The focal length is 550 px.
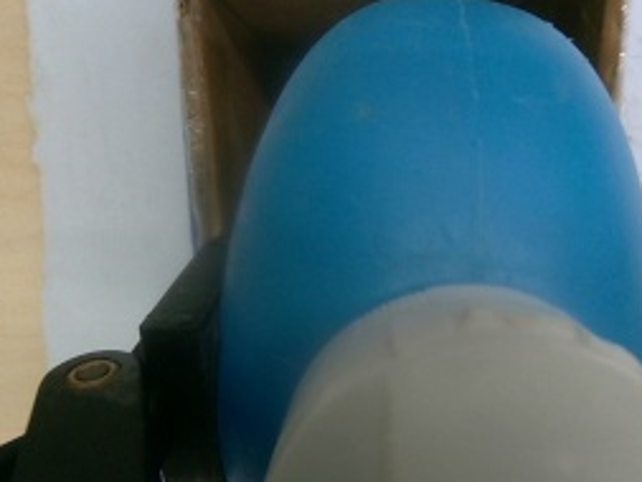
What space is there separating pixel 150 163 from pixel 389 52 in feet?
0.801

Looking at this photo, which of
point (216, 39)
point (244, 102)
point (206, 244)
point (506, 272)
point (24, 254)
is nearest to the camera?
point (506, 272)

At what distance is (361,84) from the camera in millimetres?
79

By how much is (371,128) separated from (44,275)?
29.9cm

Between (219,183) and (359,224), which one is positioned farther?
(219,183)

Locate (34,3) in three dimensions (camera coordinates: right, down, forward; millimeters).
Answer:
(-151, -125, 297)

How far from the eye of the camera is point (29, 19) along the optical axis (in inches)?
11.85

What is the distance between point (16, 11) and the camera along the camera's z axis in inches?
11.93

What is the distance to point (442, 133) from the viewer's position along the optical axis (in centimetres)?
7.4

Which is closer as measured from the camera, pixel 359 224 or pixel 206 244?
pixel 359 224

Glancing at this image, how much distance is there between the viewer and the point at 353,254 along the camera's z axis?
0.071 metres

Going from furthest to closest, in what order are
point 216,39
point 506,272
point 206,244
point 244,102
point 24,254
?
point 24,254
point 244,102
point 216,39
point 206,244
point 506,272

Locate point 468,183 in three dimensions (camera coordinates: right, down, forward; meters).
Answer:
(0.020, -0.008, 0.072)

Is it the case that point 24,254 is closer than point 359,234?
No

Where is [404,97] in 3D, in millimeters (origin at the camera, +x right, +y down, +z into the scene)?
(12, -20, 77)

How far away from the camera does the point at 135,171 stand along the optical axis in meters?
0.305

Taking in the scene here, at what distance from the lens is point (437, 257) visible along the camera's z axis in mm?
69

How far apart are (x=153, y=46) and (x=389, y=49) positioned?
245 mm

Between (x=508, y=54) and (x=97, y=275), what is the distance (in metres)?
0.285

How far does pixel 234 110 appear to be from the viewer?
0.507 ft

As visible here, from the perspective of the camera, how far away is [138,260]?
1.026 feet

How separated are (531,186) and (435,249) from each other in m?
0.016

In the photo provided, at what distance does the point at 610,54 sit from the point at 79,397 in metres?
0.119
